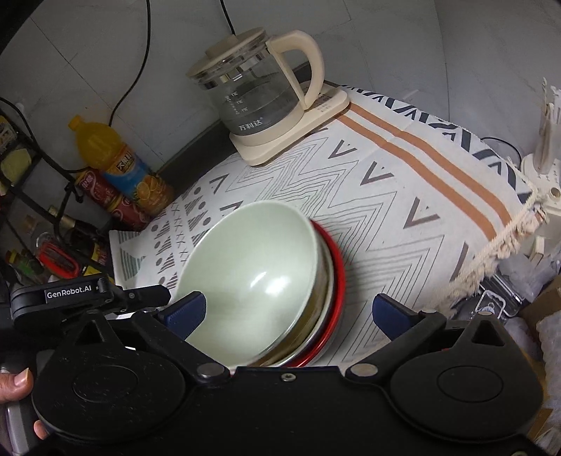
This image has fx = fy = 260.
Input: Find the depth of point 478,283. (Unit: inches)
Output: 9.5 in
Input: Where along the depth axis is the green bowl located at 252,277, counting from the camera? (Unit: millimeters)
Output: 240 mm
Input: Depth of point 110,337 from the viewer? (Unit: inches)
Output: 2.4 in
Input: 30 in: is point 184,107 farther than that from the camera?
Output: No
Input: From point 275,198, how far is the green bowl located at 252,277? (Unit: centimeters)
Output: 18.1 cm
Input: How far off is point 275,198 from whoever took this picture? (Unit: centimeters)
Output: 39.5 cm
